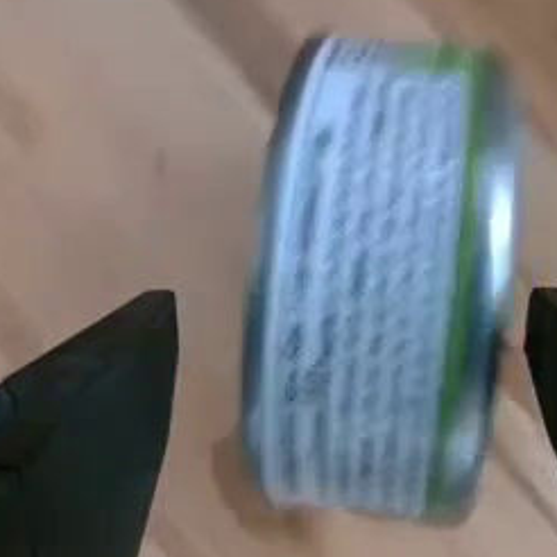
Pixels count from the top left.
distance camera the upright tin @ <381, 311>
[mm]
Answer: 94
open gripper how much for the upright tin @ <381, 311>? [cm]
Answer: 3.4
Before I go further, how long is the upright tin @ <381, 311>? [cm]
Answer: 6.7
